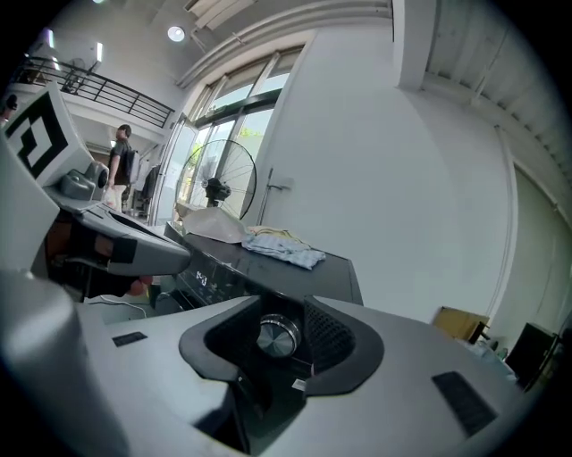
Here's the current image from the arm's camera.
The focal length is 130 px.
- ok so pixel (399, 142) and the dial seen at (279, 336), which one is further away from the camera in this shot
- Pixel (399, 142) is the more distant one.
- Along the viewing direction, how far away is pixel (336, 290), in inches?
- Maybe 9.1 in.
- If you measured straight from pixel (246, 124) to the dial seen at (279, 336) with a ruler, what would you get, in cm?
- Somewhere around 227.4 cm.
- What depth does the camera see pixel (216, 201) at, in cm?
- About 99.4 cm.
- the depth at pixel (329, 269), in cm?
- Pixel (329, 269) sits about 36.1 cm away.
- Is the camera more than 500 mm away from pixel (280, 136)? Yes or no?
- yes
